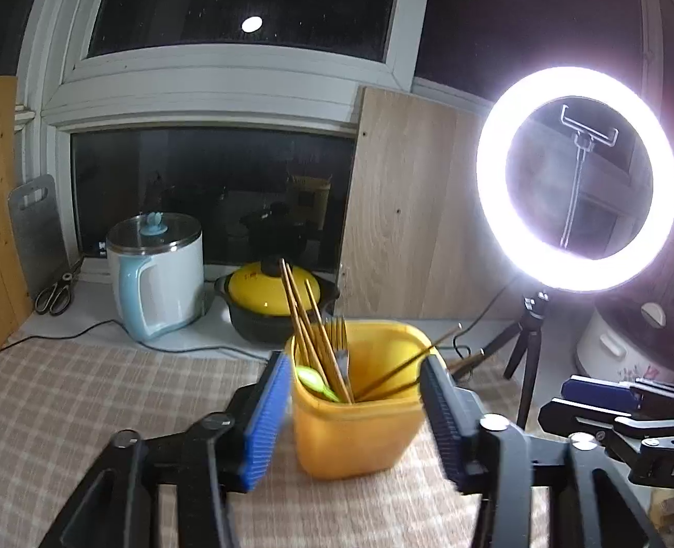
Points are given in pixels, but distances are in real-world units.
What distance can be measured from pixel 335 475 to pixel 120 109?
64.9 centimetres

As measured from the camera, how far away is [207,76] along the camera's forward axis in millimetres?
429

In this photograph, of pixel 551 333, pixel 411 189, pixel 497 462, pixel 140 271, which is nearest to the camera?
pixel 497 462

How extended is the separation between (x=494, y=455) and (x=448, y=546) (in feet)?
0.957

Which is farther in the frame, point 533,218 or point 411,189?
point 411,189

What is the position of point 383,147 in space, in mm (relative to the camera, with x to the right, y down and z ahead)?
(75, -210, 499)

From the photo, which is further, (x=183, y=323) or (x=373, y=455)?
(x=183, y=323)

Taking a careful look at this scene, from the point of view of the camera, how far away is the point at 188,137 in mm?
525

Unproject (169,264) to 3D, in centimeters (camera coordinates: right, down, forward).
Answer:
(-24.4, -1.4, 42.2)

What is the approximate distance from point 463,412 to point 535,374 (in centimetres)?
36.6

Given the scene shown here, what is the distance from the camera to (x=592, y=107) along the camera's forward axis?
0.224 meters

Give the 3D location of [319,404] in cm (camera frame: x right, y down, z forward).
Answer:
(-1.4, 9.8, 22.6)

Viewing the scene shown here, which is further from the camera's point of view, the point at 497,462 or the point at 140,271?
the point at 140,271

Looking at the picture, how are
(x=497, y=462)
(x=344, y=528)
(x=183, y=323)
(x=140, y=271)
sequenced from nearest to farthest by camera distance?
(x=497, y=462), (x=344, y=528), (x=140, y=271), (x=183, y=323)

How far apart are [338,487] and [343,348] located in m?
0.155

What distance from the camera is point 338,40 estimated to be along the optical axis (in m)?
0.454

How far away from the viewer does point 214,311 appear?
1.773ft

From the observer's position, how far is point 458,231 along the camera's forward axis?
1.873ft

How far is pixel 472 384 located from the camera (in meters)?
0.459

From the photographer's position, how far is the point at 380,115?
0.479 m

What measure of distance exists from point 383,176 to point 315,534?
0.512 meters

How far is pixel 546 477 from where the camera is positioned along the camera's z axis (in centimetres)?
5.7

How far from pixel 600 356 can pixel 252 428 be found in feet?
2.041
